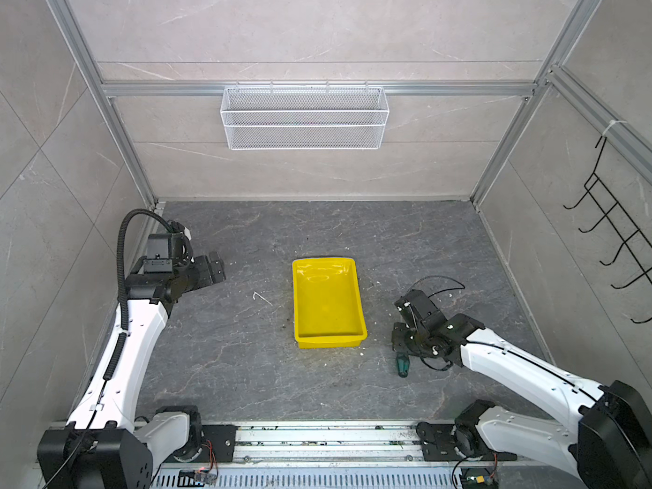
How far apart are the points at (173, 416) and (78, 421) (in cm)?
26.2
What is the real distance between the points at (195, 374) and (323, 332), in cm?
34.2
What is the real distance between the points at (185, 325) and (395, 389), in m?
0.566
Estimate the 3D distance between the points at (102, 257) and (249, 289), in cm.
42.5
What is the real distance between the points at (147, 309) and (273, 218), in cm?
70.4
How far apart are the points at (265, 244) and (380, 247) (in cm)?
37.4
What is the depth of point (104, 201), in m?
0.990
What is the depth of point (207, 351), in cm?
88.1
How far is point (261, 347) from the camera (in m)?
0.890
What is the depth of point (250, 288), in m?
1.003
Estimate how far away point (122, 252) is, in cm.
55.5
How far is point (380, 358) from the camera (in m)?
0.871
